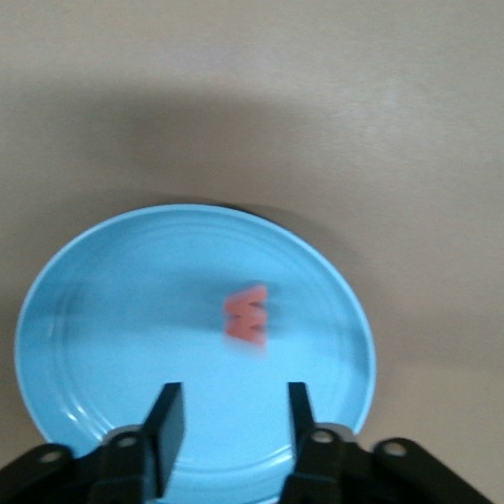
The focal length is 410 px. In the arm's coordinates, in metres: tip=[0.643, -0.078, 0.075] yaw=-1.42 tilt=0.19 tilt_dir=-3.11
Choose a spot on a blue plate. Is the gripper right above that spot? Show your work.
Blue plate: pixel (123, 315)
Spot straight below the gripper: (243, 324)
Offset right in the picture: about -0.069 m
Offset up in the picture: about 0.003 m
Picture right, in the arm's axes = (cos(yaw), sin(yaw)) = (cos(-1.42), sin(-1.42)) = (0.150, -0.989)
Picture up, in the arm's axes = (-sin(yaw), cos(yaw)) = (0.989, 0.150)
Move = offset right * picture right + offset up * picture up = -0.069 * (0.150, -0.989) + 0.003 * (0.989, 0.150) = (-0.007, 0.069) m
New position = tip + move = (0.643, -0.078) + (-0.007, 0.069) = (0.636, -0.009) m
Distance to move = sqrt((-0.007)^2 + 0.069^2) = 0.069 m
Lined up (within 0.02 m)? 0.069 >= 0.02, so no
